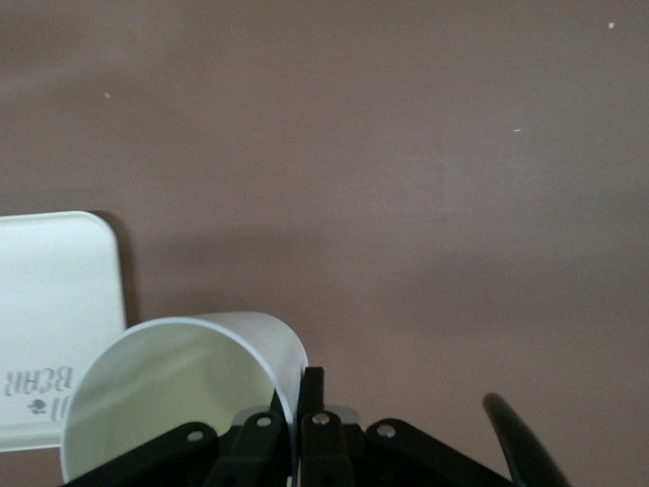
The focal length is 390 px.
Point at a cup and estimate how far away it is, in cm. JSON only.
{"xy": [169, 372], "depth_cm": 17.4}
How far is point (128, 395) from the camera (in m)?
0.151
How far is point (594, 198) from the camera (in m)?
0.368
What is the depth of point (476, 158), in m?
0.365
